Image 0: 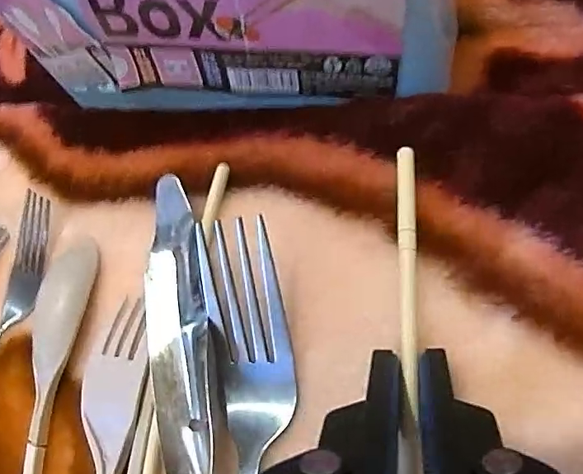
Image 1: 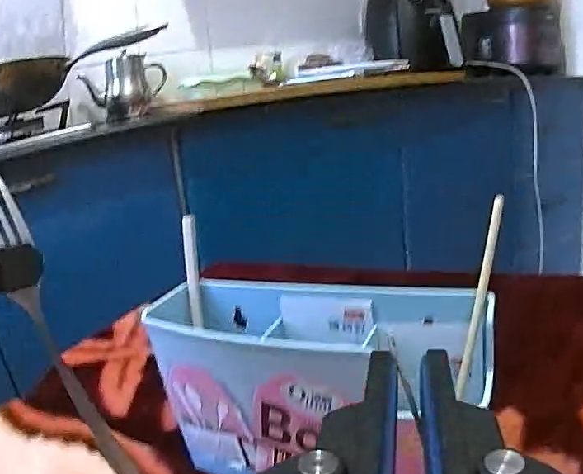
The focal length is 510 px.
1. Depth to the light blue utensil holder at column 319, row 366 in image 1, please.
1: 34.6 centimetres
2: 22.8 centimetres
2
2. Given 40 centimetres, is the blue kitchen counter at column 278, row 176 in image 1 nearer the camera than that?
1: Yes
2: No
2
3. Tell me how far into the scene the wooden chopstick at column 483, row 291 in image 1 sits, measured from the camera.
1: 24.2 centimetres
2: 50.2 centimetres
1
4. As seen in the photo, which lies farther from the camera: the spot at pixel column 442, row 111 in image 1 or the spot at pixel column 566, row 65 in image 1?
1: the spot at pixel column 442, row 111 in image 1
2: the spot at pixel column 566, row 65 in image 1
2
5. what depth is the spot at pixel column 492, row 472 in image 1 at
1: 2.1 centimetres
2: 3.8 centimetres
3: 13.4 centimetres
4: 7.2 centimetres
4
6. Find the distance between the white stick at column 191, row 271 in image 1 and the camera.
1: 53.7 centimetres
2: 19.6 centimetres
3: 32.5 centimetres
3
